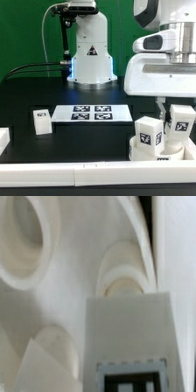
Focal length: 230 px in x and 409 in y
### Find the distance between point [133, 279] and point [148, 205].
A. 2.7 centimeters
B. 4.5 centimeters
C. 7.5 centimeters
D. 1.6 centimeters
A

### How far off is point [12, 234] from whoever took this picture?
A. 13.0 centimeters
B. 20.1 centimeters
A

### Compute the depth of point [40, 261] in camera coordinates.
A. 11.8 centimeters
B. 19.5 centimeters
A

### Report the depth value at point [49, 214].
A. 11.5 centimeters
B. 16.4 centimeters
A

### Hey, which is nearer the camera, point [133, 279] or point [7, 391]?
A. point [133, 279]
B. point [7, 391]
A

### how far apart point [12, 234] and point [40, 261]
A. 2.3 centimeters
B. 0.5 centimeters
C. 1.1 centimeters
A

